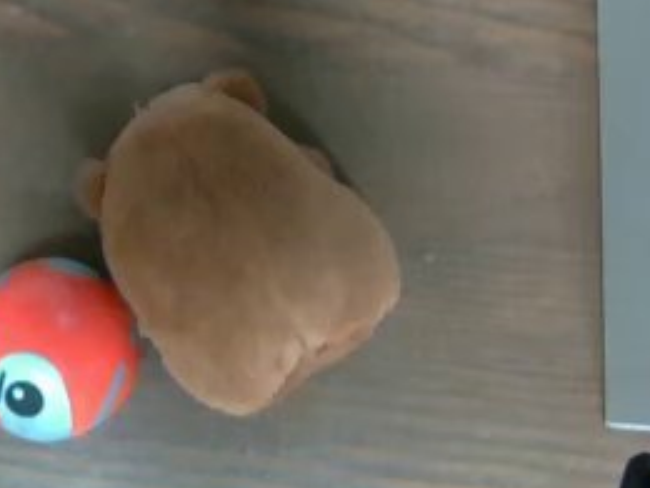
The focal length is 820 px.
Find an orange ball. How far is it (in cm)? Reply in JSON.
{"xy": [46, 336], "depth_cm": 24.8}
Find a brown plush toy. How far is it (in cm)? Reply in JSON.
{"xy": [251, 259], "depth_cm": 22.7}
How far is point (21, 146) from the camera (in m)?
0.318
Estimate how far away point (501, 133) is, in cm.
33.2
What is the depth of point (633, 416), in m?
0.292
